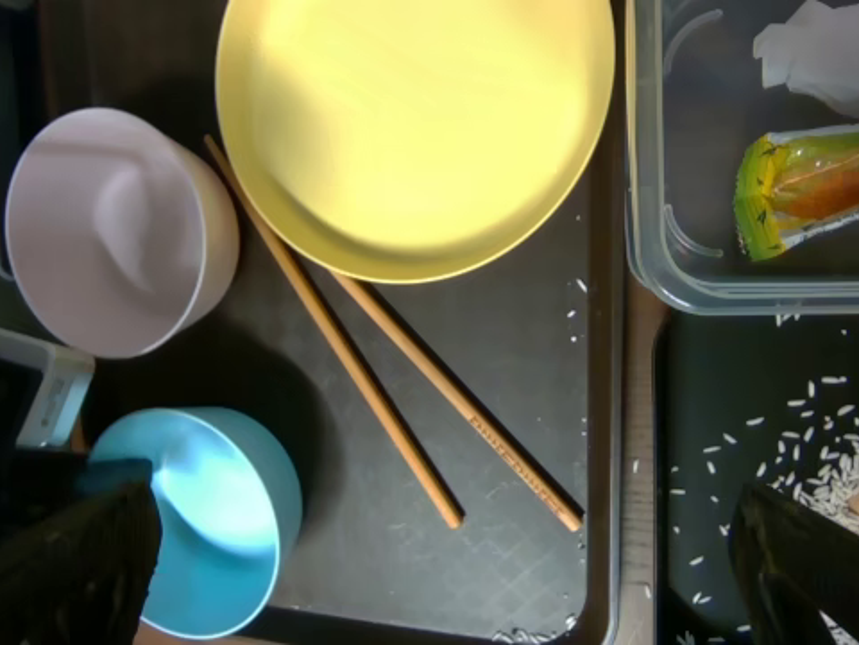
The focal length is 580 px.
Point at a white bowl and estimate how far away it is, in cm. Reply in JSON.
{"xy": [122, 232], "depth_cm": 32.7}
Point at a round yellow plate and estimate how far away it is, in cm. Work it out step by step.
Pixel: (412, 108)
Edges: (224, 141), (595, 141)
Size in the image = 595 - 224 = 371 px
True size ~ 17.6 cm
Distance = focal length * true size / size in the image = 580 * 17.6 / 371 = 27.5 cm
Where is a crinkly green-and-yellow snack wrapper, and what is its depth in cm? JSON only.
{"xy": [825, 176], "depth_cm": 21.8}
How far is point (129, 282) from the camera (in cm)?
32.8
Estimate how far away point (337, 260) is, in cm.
28.2
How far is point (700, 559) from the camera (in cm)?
26.7
